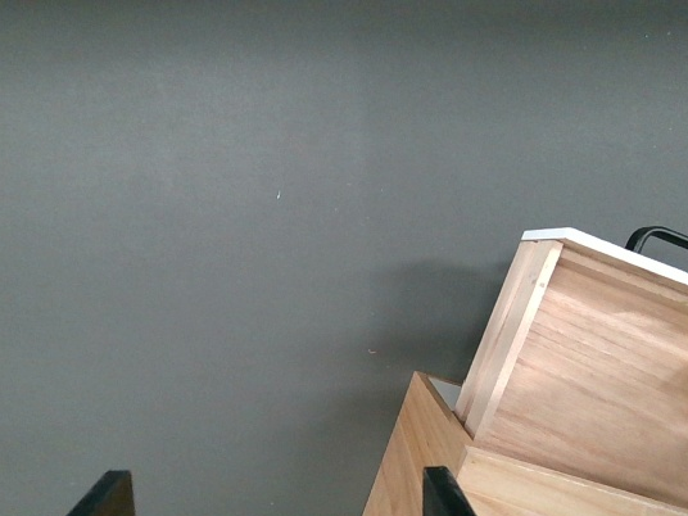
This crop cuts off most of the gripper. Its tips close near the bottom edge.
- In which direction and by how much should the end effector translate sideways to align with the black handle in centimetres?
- 28.2 cm to the right
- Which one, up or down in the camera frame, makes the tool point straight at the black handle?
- up
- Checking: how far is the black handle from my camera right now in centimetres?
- 40.5 cm
